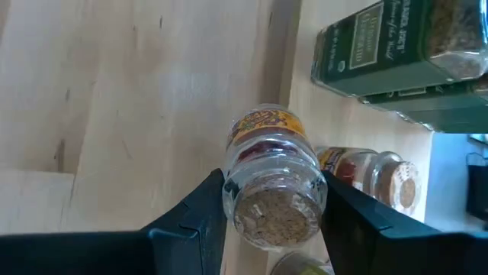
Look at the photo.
From where the picture was taken, the spice jar at (275, 186) is about 0.079m away.
To grasp the spice jar at (275, 186), the gripper must open about 0.035m.
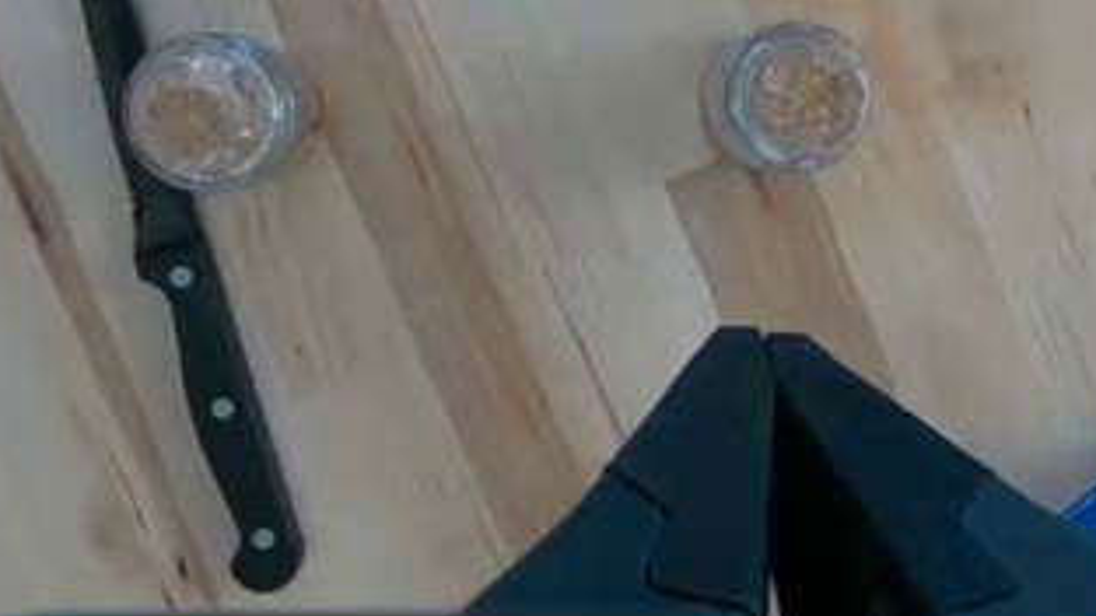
From where the picture was taken, the spice jar at (222, 106) is about 0.272m away.
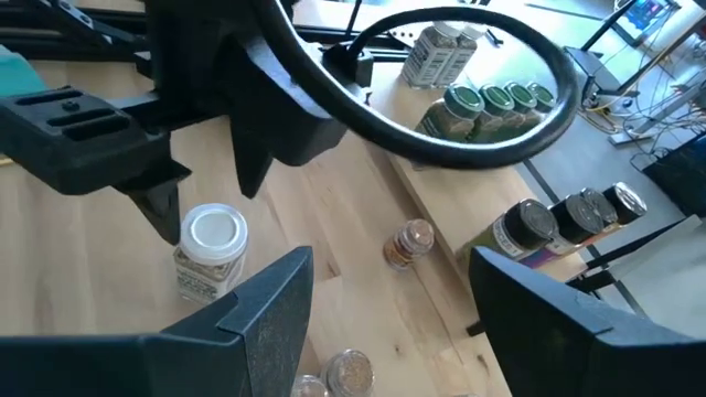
From where the picture was taken, the spice jar at (410, 243) is about 0.376m away.
